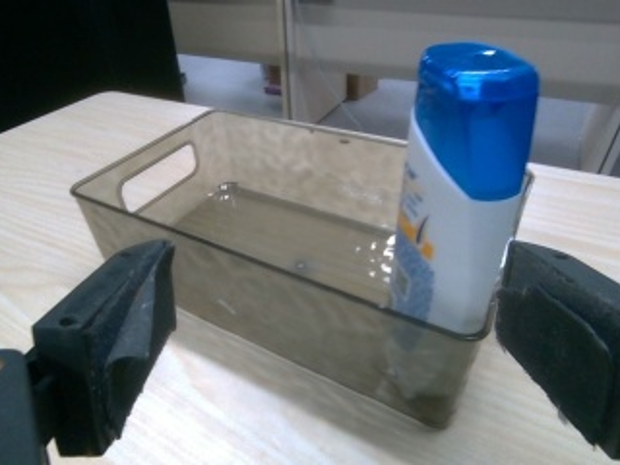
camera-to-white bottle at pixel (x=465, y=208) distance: 5.7 inches
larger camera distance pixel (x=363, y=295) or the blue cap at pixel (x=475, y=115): pixel (x=363, y=295)
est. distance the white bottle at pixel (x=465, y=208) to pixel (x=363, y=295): 6.2 inches
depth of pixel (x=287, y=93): 65.5 inches
